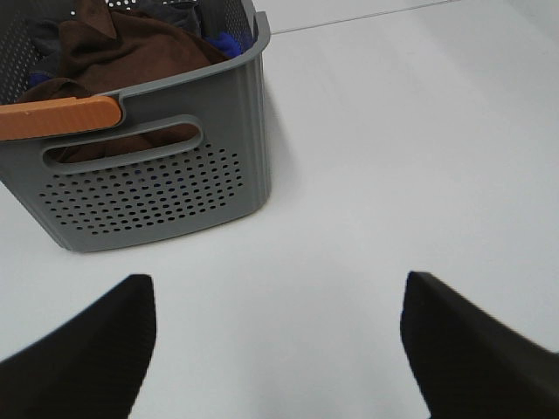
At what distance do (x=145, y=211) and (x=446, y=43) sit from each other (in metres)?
0.522

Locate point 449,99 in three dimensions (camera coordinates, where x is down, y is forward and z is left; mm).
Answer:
(-119, 570, -225)

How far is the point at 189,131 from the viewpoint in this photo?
34.8 cm

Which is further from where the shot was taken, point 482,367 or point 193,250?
point 193,250

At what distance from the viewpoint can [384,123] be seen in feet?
1.792

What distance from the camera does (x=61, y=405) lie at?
0.070m

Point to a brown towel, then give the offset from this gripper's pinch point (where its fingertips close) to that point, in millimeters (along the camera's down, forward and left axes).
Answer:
(131, 52), offset (-197, 401, 176)

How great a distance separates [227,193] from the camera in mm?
410

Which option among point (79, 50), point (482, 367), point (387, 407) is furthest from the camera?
point (79, 50)

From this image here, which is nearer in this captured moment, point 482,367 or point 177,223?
point 482,367

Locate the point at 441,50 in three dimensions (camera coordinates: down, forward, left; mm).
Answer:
(-210, 649, -244)

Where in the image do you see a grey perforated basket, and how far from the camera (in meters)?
(148,182), 0.367 meters

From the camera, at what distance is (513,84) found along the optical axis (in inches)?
23.01

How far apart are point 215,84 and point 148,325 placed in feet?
0.754

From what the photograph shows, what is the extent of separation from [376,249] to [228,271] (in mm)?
146

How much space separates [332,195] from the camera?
0.472m

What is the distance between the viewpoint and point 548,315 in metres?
0.370

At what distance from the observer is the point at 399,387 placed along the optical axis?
0.339m

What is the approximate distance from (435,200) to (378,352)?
181mm
